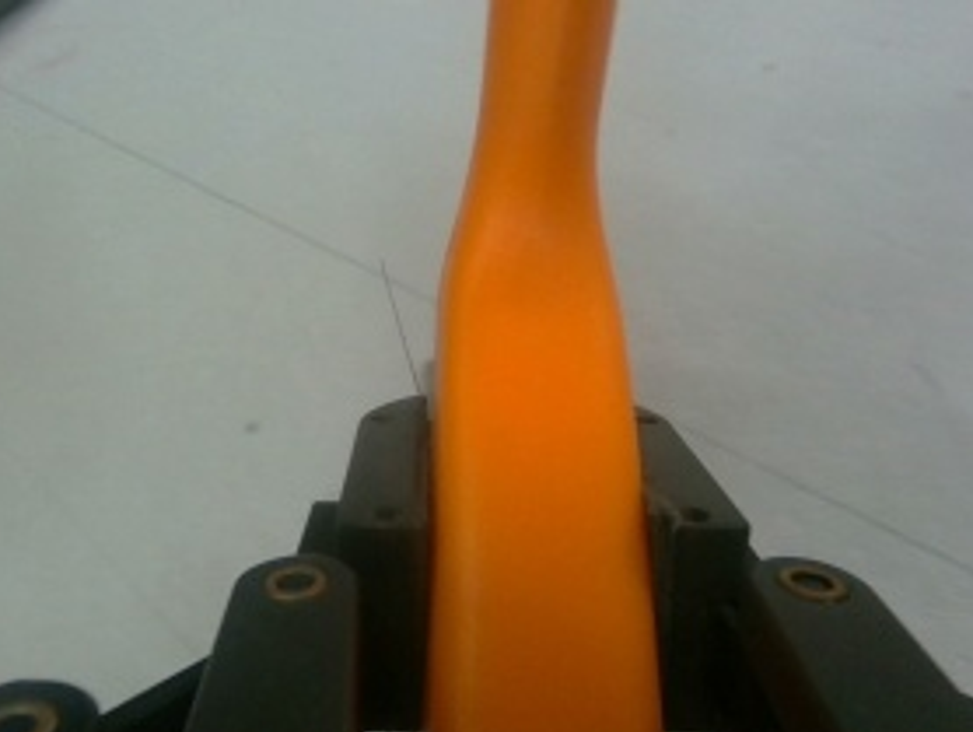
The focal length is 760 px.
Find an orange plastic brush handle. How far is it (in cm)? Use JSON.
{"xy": [540, 684], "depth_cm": 7.4}
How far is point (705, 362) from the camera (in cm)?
14.5
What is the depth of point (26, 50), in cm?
30.1
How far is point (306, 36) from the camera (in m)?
0.24
